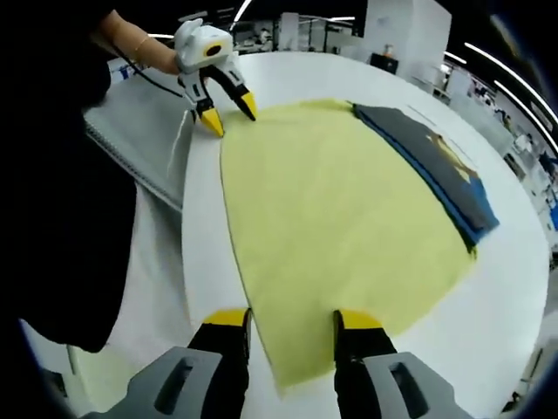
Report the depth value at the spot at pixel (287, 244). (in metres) 0.14 metres
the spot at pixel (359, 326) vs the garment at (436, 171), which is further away the garment at (436, 171)
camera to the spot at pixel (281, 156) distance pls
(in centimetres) 20 centimetres
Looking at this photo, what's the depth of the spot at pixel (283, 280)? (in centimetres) 12 centimetres
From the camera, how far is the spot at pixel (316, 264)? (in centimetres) 13 centimetres
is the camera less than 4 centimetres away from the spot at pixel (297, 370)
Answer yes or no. no
